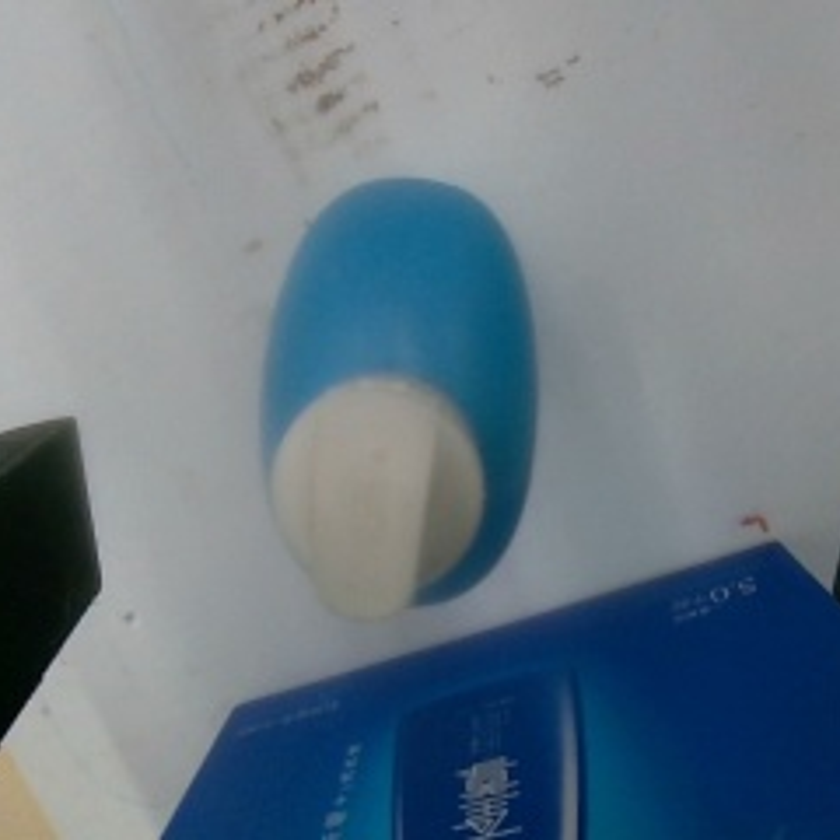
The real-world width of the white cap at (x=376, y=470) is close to 3.1 centimeters.
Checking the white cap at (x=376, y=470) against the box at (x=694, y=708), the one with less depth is the white cap.
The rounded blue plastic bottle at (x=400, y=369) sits 12.6 centimeters from the camera.
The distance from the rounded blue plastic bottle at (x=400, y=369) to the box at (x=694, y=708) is 16.7 centimeters.
